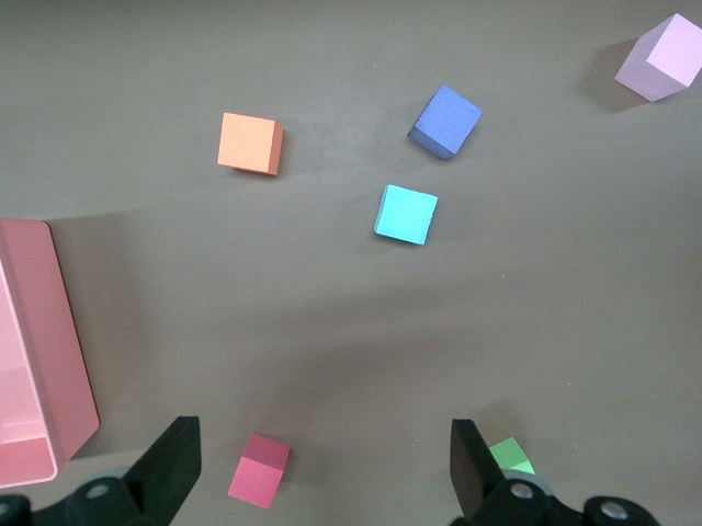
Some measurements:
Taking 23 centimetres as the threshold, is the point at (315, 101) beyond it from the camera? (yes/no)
yes
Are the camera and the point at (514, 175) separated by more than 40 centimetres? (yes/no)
yes
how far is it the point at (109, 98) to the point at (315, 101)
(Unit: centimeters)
26.3
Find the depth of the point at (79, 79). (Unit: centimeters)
53.4
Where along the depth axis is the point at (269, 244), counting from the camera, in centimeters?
56.6
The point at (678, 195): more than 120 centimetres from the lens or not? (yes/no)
no
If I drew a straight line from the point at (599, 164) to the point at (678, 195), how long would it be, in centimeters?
11.7
